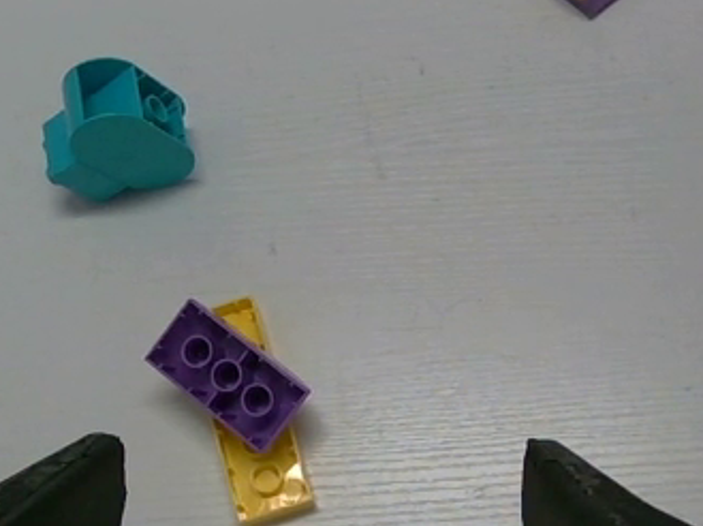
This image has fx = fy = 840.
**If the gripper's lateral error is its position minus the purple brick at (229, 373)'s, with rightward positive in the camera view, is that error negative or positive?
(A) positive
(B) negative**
A

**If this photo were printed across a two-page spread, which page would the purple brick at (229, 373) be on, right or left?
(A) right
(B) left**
B

